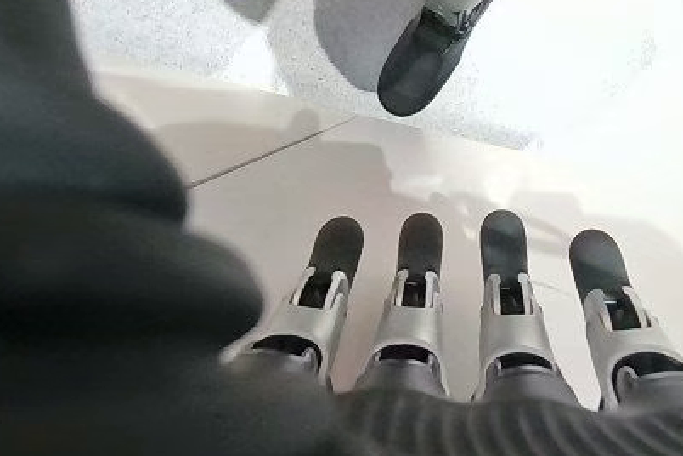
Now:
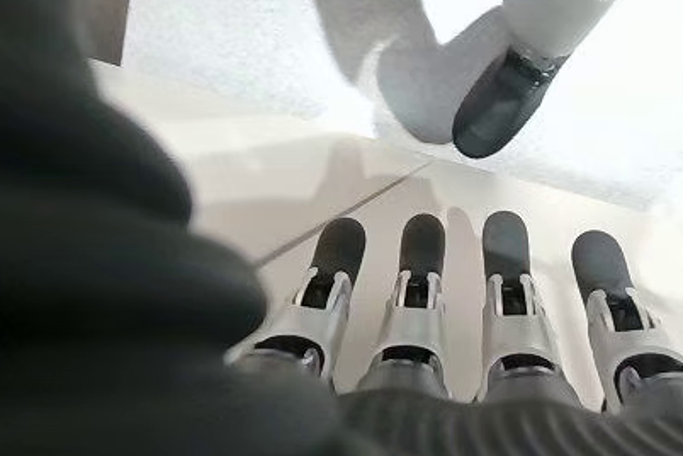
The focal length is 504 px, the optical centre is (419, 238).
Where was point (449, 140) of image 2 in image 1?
[374, 98]
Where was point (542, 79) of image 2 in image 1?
[458, 36]
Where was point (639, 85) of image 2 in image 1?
[549, 40]
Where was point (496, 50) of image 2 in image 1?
[412, 8]
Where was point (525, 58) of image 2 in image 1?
[439, 15]
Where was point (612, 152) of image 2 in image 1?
[528, 104]
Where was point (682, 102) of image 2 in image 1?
[587, 55]
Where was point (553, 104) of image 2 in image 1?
[471, 60]
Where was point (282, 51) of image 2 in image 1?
[202, 13]
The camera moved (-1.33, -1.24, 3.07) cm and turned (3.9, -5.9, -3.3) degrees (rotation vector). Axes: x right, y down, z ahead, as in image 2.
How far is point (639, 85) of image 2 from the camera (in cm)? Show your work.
Match in image 1: (549, 40)
Lens distortion: small
Corrected for the turn = (549, 40) rotated by (-3.9, 5.9, 3.3) degrees = (613, 82)
Shift in x = 613 - 639 = -26 px
Pixels from centre = 613 - 419 = 194 px
Depth = (focal length * move right - pixels from centre * move ahead) / shift = (504 * (-1.33) - 194 * 3.07) / (-26) = (-670.32 - 595.58) / (-26) = -1265.9 / (-26) = 48.7 cm
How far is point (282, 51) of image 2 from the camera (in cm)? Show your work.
Match in image 1: (202, 13)
Lens distortion: small
Corrected for the turn = (202, 13) rotated by (-3.9, 5.9, 3.3) degrees = (277, 50)
Shift in x = 277 - 282 = -5 px, too small to triangulate
Depth: about 52.9 cm
